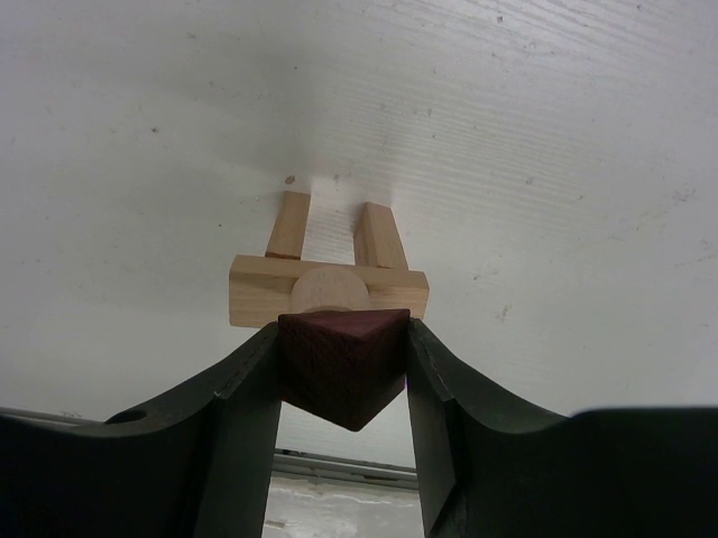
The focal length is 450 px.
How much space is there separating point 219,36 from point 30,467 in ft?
0.68

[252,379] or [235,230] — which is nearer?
[252,379]

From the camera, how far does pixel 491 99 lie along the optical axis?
0.22m

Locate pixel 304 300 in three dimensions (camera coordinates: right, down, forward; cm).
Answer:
(-1.9, 1.0, 15.2)

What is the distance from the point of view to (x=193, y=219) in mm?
242

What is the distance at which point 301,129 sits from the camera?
0.729 feet

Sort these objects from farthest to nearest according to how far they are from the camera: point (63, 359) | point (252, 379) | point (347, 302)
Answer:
point (63, 359)
point (347, 302)
point (252, 379)

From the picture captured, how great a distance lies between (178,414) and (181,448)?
1.3cm

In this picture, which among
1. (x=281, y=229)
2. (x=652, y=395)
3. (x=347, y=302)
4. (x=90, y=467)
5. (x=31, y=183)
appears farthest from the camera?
(x=652, y=395)

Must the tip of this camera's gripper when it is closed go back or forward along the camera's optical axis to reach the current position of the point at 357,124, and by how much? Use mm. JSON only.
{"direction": "forward", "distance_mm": 73}

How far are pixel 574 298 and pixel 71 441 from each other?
0.29 meters

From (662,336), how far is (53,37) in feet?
1.28

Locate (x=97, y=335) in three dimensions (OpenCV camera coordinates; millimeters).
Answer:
(-167, 40, 277)

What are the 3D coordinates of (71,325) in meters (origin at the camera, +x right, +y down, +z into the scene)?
(-0.180, 0.033, 0.272)

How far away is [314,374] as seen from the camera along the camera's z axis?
0.418 ft

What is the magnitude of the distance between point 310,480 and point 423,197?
25.0 cm

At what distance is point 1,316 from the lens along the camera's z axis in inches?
10.49

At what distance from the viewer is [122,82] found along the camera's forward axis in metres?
0.21

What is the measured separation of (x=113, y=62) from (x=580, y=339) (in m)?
0.31

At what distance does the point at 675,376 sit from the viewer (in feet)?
1.05

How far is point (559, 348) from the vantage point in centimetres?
30.1

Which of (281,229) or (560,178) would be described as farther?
(560,178)

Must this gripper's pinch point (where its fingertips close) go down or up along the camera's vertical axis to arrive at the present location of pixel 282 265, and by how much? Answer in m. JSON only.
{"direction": "up", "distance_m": 0.022}

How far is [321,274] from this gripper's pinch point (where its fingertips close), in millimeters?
25

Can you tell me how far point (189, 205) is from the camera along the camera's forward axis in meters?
0.24

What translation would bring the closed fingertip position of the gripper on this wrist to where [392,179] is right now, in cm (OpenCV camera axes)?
(2.2, -6.9, 8.8)

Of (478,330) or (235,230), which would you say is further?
(478,330)
